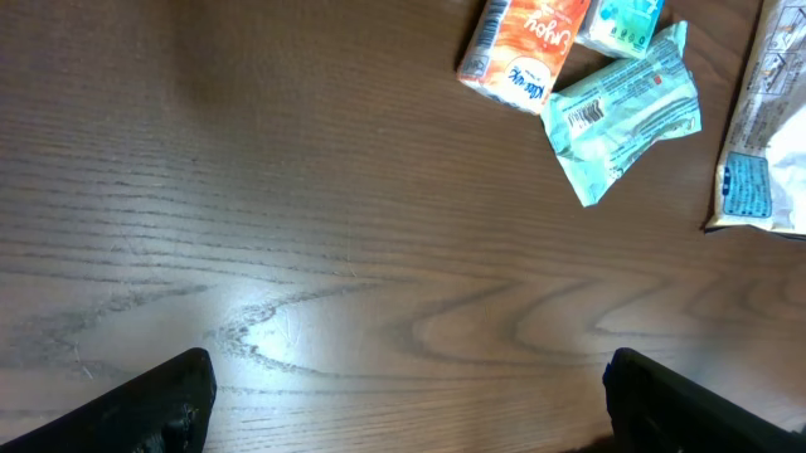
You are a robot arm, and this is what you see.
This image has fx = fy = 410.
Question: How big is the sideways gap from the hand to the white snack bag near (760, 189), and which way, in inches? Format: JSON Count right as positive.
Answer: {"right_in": 12.6}

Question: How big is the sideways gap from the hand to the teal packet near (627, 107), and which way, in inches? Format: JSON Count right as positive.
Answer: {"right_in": 5.7}

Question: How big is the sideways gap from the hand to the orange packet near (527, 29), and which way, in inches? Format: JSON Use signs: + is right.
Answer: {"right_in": 2.6}

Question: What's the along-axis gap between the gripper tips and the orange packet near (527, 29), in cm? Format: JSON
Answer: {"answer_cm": 17.2}

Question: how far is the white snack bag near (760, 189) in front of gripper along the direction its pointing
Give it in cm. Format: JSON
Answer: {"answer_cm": 27.5}

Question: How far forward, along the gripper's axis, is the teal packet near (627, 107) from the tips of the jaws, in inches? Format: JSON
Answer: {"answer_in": 8.0}

